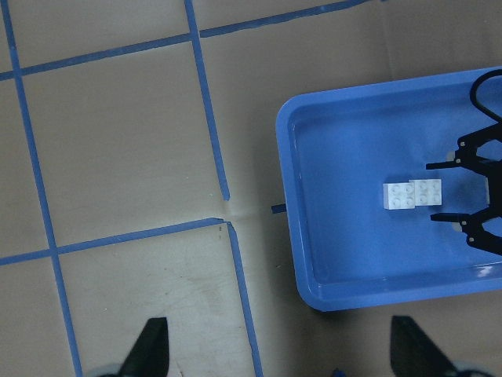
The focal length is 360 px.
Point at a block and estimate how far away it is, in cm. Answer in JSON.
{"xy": [398, 194], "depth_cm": 44.8}
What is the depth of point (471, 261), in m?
0.47
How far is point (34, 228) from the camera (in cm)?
48.5
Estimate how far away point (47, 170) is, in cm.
48.1
